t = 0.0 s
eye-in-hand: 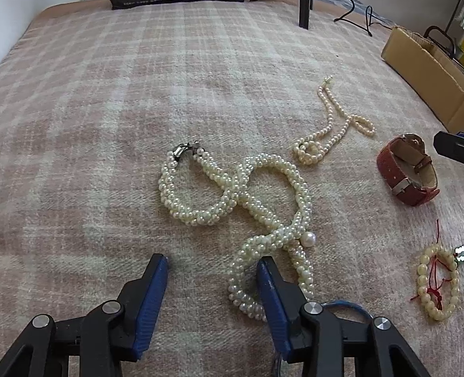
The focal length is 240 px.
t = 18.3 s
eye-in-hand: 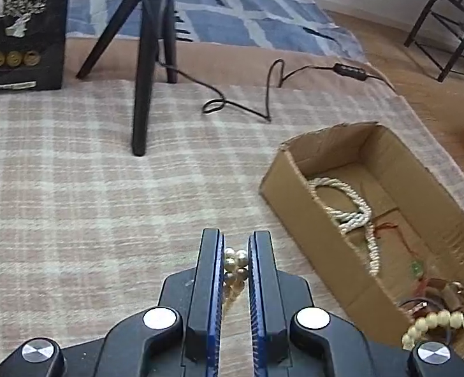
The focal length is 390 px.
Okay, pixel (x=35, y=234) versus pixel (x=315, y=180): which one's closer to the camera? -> Pixel (x=35, y=234)
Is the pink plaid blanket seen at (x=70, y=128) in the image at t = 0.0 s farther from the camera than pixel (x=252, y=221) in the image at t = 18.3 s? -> No
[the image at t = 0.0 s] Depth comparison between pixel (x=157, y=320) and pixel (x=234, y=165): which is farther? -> Pixel (x=234, y=165)
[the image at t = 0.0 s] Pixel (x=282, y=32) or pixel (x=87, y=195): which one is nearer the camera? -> Pixel (x=87, y=195)
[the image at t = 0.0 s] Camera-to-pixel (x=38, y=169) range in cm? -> 12.9 centimetres
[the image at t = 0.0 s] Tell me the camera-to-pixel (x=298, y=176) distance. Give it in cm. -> 14.9 centimetres
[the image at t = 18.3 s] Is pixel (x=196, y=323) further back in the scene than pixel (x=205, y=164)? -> No
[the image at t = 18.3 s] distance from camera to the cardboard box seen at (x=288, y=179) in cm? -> 34.9 centimetres
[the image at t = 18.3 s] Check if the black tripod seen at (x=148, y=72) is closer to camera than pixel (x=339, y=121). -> Yes
